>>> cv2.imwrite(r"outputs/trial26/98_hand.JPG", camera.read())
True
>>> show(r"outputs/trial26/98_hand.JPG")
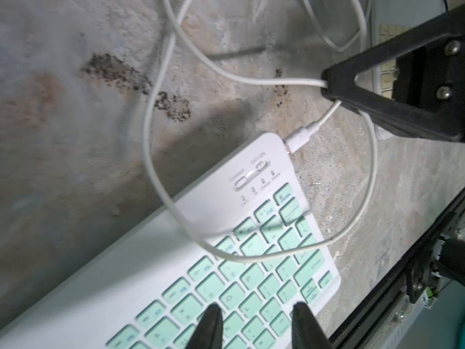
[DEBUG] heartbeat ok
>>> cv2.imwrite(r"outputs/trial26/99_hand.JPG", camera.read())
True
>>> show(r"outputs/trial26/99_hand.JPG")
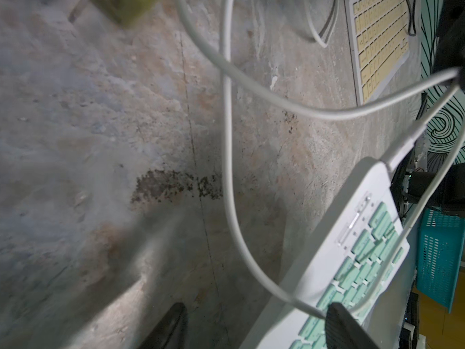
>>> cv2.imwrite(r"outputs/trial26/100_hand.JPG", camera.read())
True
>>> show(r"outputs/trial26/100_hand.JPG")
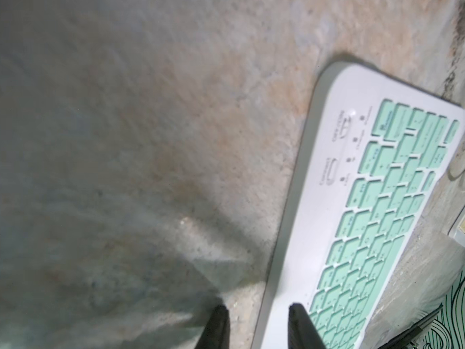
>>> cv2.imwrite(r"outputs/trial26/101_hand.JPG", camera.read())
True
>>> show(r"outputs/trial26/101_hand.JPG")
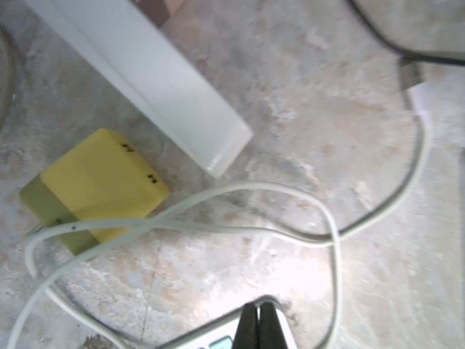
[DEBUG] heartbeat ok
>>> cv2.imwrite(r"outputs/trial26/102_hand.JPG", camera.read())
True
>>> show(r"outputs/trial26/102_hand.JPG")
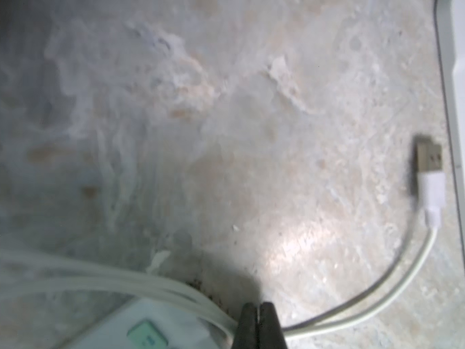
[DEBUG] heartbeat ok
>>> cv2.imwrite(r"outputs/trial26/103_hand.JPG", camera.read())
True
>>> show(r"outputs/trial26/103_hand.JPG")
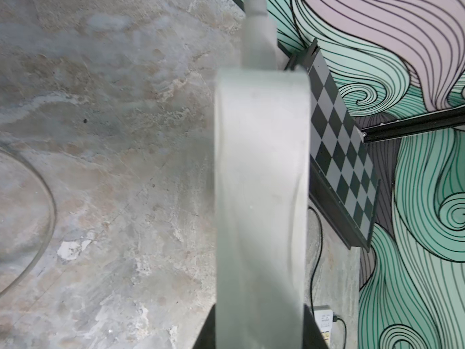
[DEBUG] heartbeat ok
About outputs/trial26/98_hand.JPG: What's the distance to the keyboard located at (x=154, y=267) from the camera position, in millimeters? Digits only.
135
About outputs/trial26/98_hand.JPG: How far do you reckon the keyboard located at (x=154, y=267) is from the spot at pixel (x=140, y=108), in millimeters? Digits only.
85
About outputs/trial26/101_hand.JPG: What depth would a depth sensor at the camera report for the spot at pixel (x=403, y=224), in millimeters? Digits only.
140
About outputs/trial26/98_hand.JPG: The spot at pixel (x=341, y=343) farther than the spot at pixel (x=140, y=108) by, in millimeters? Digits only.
121
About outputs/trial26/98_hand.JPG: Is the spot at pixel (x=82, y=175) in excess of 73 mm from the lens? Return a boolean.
true
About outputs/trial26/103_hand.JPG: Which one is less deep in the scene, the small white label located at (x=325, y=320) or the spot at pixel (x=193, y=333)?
spot at pixel (x=193, y=333)
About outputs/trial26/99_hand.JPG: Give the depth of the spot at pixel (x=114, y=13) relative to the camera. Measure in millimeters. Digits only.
96
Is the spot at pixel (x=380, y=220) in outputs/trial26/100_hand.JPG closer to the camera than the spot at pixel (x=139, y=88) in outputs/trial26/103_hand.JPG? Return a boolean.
true
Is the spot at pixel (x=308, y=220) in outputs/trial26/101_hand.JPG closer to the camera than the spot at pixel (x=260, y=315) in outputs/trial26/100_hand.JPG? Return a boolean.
false
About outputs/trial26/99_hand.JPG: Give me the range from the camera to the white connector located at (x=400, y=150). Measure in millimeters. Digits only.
111
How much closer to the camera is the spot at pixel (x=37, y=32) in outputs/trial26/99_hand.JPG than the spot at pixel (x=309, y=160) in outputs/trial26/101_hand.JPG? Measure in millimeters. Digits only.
47
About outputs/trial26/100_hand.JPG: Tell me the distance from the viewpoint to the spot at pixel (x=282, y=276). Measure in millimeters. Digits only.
100
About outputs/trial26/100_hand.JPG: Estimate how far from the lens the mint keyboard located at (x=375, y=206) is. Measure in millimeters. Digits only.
118
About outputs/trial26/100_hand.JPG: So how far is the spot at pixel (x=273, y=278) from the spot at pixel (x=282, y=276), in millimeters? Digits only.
4
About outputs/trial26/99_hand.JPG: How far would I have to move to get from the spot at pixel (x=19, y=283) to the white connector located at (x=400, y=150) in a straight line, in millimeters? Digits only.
172
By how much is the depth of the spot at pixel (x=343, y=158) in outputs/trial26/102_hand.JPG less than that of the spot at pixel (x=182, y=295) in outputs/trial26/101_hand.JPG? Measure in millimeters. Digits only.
45
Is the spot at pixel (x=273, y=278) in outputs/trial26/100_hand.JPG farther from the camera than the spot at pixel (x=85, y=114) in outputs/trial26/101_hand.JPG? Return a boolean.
false
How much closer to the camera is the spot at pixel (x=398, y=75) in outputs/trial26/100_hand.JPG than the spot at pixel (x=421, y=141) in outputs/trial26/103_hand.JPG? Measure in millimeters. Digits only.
429
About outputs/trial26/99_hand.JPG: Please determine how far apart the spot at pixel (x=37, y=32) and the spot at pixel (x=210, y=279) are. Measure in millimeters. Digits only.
129
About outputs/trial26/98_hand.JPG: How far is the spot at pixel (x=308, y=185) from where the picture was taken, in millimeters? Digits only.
203
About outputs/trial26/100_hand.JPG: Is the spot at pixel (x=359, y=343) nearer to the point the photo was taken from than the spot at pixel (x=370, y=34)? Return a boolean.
false
